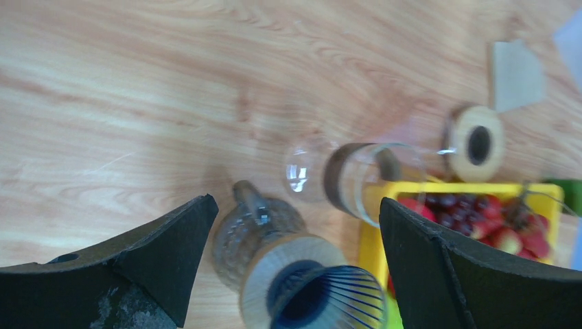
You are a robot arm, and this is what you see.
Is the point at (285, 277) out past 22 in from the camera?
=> No.
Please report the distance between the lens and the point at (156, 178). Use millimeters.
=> 293
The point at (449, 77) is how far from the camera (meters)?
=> 0.444
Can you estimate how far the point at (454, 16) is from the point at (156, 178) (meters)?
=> 0.463
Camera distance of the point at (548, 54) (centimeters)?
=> 54.0
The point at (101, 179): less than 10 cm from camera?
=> No.
